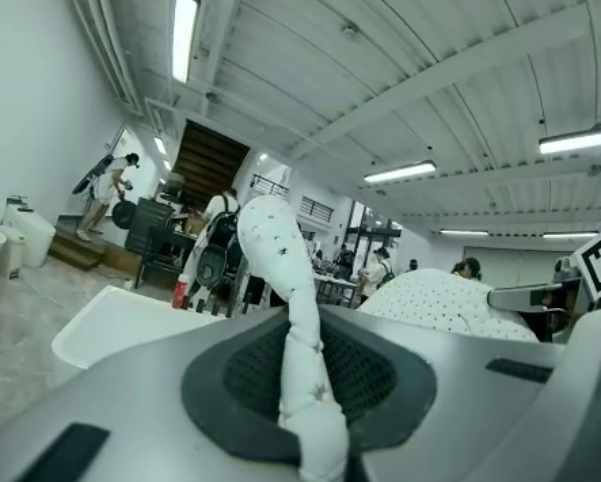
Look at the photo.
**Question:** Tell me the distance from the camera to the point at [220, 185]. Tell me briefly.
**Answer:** Around 3.83 metres.

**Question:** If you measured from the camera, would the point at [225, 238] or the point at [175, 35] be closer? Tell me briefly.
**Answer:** The point at [175, 35] sits closer.

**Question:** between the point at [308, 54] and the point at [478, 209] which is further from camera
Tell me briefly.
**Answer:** The point at [478, 209] is the farther one.

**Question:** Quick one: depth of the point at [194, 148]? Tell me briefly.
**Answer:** 3.30 metres, roughly.

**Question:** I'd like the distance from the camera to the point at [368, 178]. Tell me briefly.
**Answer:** 3.01 metres from the camera.

